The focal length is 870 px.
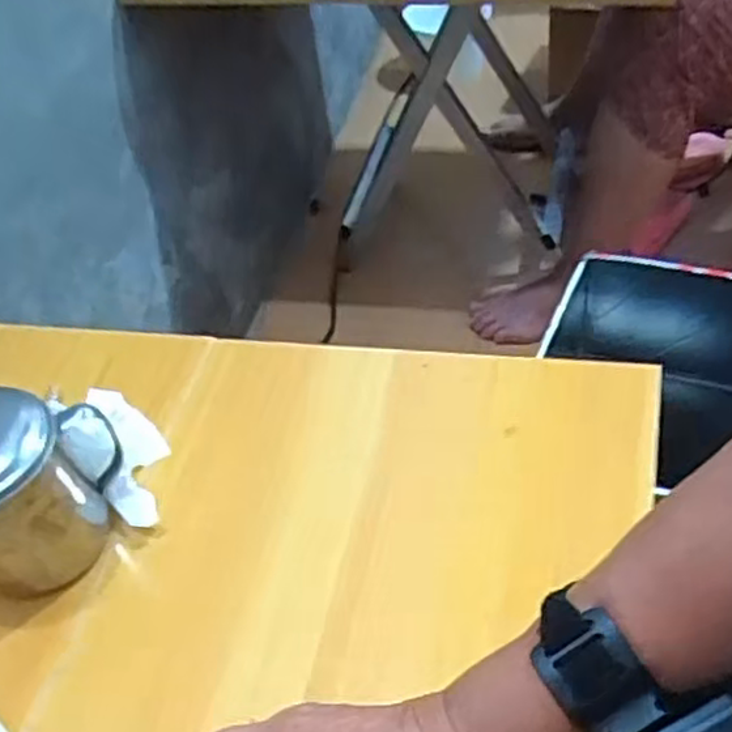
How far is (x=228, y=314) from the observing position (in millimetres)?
1264

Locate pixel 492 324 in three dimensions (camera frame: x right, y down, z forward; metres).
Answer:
(0.193, -0.057, 1.312)

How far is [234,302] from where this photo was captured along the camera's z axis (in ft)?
4.24

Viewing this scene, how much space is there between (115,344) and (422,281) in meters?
0.88

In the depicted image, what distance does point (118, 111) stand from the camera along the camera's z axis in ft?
3.50

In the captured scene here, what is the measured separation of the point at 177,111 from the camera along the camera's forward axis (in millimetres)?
1185

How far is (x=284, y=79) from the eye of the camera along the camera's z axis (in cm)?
148.0

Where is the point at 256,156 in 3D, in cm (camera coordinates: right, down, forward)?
(-15.5, -30.4, 139.0)

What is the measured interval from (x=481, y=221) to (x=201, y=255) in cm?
51.6

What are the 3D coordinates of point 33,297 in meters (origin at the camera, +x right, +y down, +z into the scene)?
(-0.349, -0.065, 0.991)

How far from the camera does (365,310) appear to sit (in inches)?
55.78

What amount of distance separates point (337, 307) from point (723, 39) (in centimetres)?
66.6

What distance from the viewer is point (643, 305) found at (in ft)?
2.95

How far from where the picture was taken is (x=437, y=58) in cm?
136.9

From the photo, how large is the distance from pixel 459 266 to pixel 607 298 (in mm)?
584

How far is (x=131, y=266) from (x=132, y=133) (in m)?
0.15

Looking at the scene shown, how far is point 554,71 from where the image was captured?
60.26 inches
